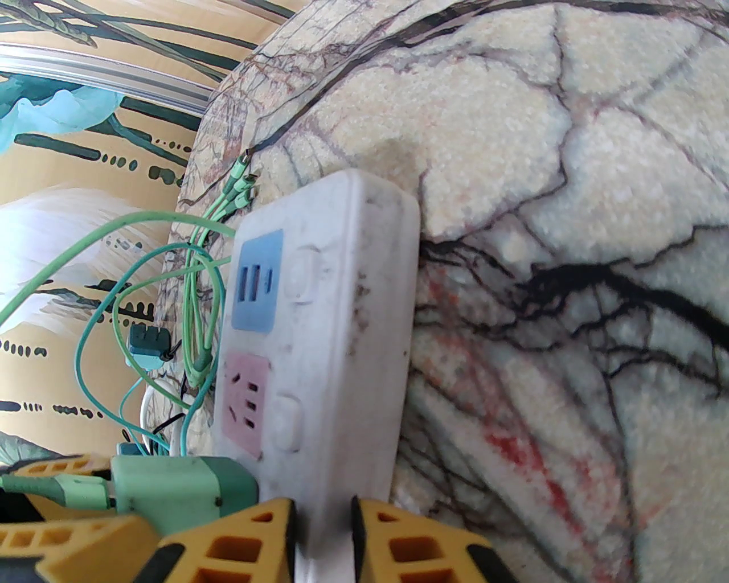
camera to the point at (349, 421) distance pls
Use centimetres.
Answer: Approximately 9.3cm.
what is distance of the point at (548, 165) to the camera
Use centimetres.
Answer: Approximately 8.0cm.
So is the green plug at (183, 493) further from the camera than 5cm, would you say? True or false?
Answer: True.
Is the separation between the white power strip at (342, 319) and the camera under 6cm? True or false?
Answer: False.
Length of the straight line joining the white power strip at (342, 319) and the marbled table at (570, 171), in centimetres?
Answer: Approximately 6.9cm.
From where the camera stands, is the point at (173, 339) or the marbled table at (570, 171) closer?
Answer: The marbled table at (570, 171).
